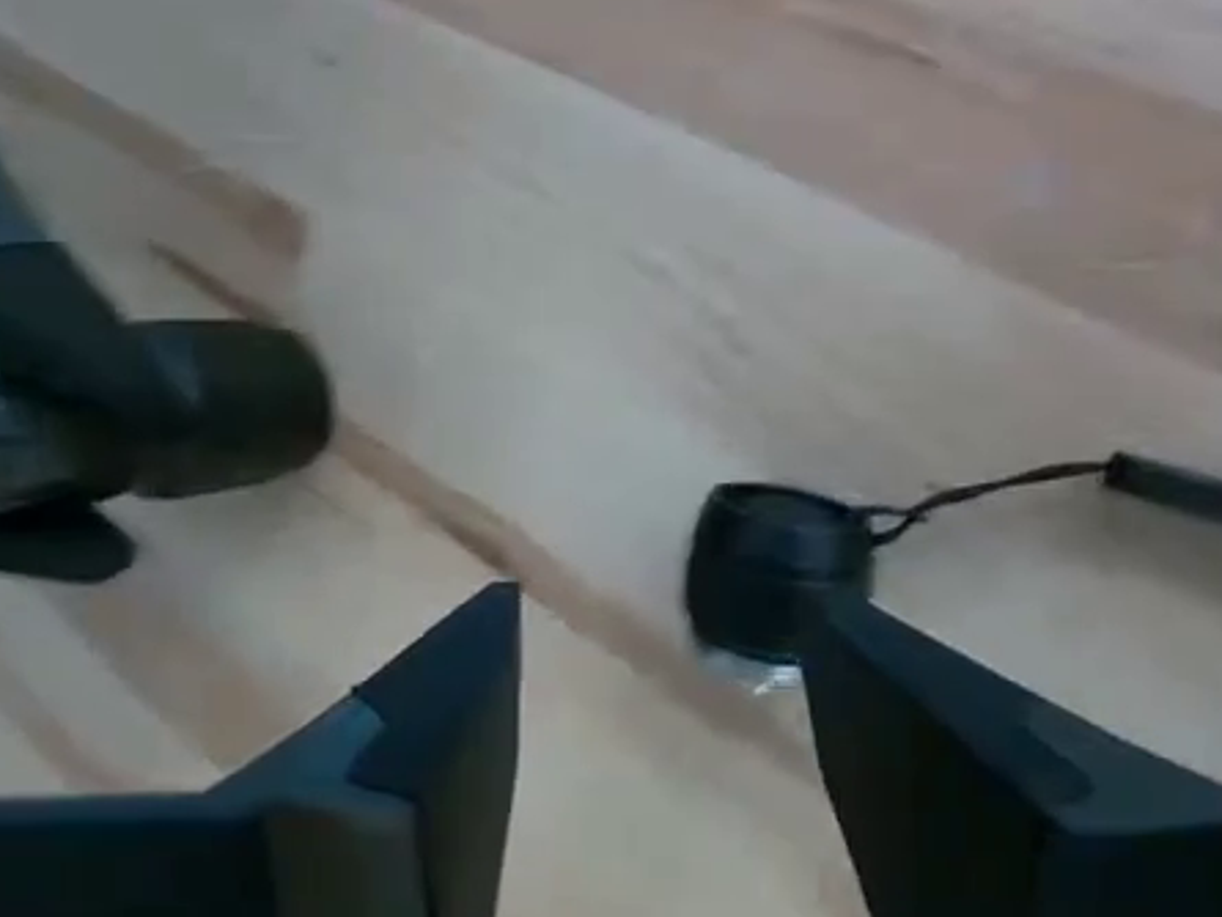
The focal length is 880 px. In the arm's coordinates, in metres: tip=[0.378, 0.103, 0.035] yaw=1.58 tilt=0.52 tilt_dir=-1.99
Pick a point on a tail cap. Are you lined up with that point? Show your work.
Tail cap: at (767, 583)
Where the gripper would land: (775, 552)
Gap right in the image ≈ -0.001 m
Gap up in the image ≈ -0.005 m
Image right, in the arm's axes = (cos(yaw), sin(yaw)) = (cos(1.58), sin(1.58)) = (-0.009, 1.000)
Image up, in the arm's axes = (-sin(yaw), cos(yaw)) = (-1.000, -0.009)
Move = gap right × image right + gap up × image up = -0.001 × (-0.009, 1.000) + (-0.005) × (-1.000, -0.009) = (0.005, -0.001) m
Goal = tip + move = (0.378, 0.103) + (0.005, -0.001) = (0.383, 0.102) m
Distance to move = √(0.005² + (-0.001)²) = 0.005 m
Lined up (within 0.02 m)? 0.005 < 0.02, so yes
